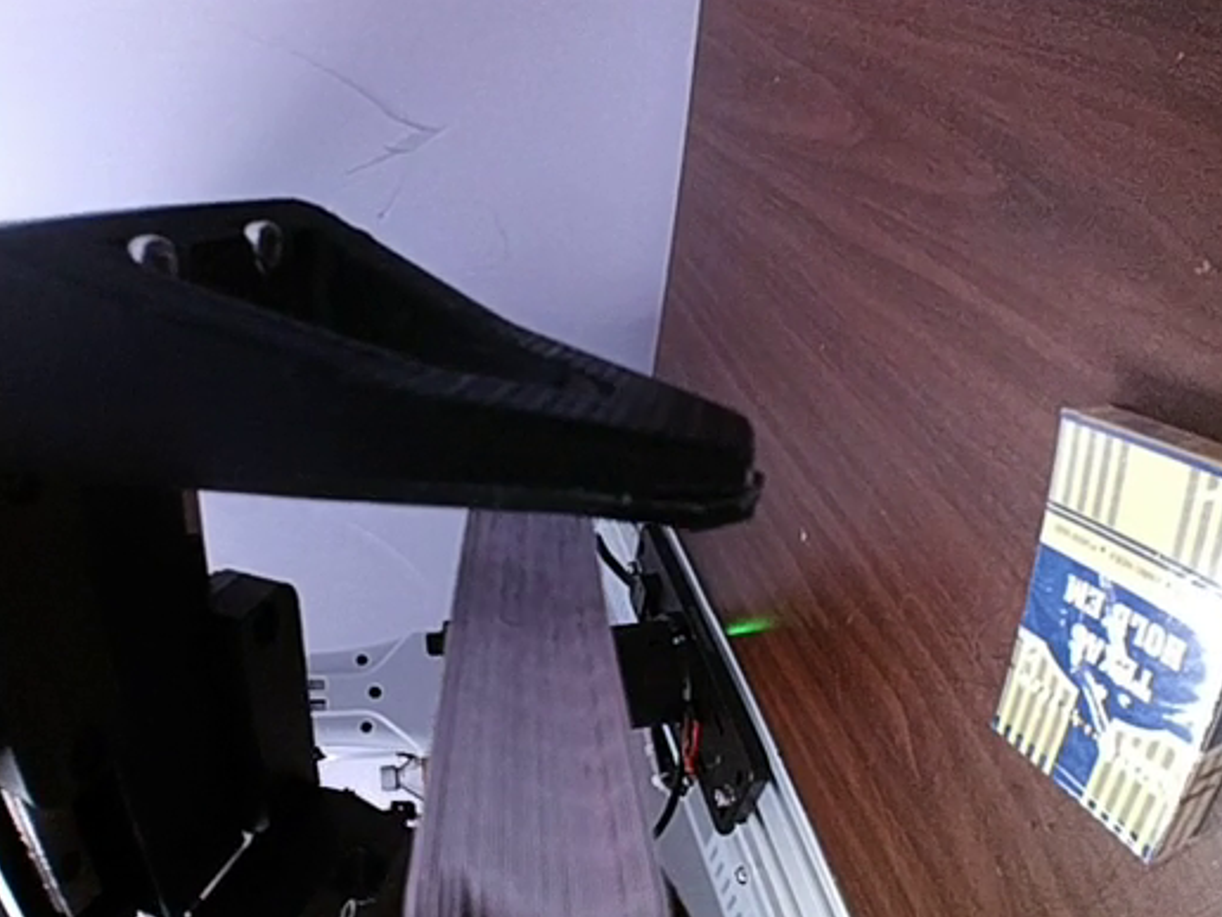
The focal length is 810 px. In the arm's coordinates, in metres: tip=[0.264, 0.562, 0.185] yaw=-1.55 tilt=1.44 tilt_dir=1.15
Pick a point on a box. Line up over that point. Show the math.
Box: pixel (1128, 697)
Where the gripper would land: right of the picture
Error right in the picture ≈ -0.027 m
Error up in the picture ≈ -0.006 m
Picture right, in the arm's axes = (cos(yaw), sin(yaw)) = (cos(-1.55), sin(-1.55)) = (0.021, -1.000)
Picture up, in the arm's axes = (-sin(yaw), cos(yaw)) = (1.000, 0.021)
Move = error right * picture right + error up * picture up = -0.027 * (0.021, -1.000) + (-0.006) * (1.000, 0.021) = (-0.007, 0.027) m
New position = tip + move = (0.264, 0.562) + (-0.007, 0.027) = (0.257, 0.589) m
Length of the move = sqrt((-0.007)^2 + 0.027^2) = 0.028 m
Lined up before the move (within 0.02 m)? 0.028 >= 0.02, so no
